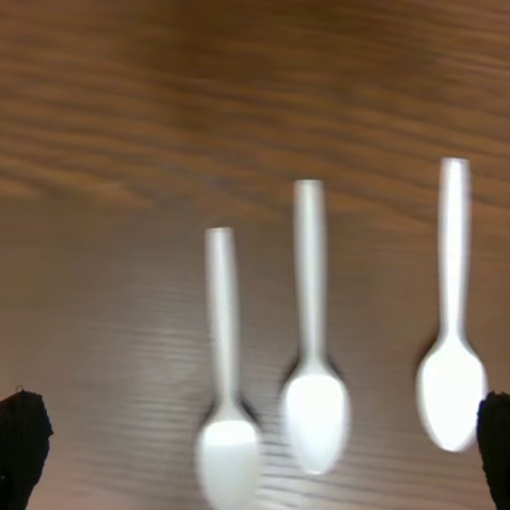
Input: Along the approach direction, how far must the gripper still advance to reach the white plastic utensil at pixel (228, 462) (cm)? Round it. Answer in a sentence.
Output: In the gripper's forward direction, the gap from the tips to the white plastic utensil at pixel (228, 462) measures 12 cm.
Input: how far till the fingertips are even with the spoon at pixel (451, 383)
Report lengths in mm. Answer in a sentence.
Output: Moving straight along its axis, the tool tip reaches the level of the spoon at pixel (451, 383) after 139 mm.
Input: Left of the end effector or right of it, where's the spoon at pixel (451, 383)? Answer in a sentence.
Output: Relative to the gripper, the spoon at pixel (451, 383) is on the right.
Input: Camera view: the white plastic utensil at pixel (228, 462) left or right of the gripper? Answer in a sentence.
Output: Horizontally, the white plastic utensil at pixel (228, 462) is offset from the gripper to the left.
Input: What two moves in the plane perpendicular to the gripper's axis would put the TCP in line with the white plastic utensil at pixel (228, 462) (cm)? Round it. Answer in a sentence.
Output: The alignment correction needed for the white plastic utensil at pixel (228, 462) in the gripper's own frame is 2 cm to the left and 15 cm down.
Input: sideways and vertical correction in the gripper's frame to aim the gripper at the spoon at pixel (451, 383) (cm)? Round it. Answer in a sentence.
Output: The alignment correction needed for the spoon at pixel (451, 383) in the tool frame is 11 cm to the right and 11 cm down.
